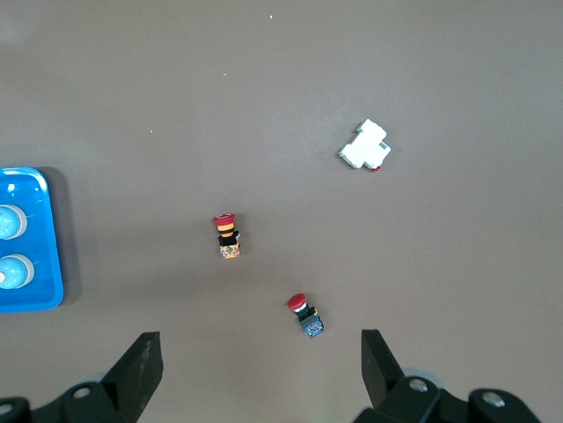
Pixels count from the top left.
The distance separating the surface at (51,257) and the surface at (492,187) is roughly 32in.
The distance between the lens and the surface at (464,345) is 26in.
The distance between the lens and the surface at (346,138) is 24in.
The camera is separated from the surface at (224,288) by 26in.
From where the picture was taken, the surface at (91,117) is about 24in away.
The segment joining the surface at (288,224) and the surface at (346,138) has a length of 7in.
